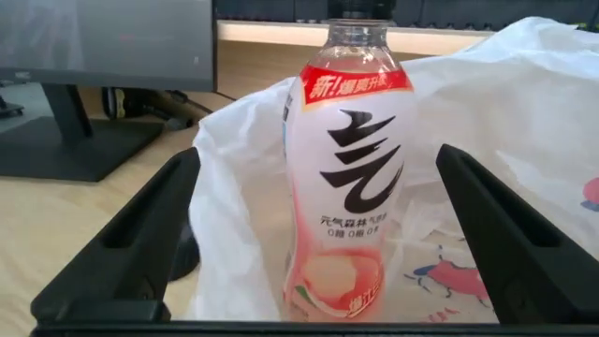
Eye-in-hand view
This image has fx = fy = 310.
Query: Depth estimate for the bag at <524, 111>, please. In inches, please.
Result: 7.2 in
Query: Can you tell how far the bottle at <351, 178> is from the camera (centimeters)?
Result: 13.7 cm
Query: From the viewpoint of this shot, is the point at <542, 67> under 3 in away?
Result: no
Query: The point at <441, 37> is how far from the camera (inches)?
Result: 11.0 in
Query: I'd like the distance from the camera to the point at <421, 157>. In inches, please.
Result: 9.4 in
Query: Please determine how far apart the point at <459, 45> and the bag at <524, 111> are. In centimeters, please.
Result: 12.0 cm
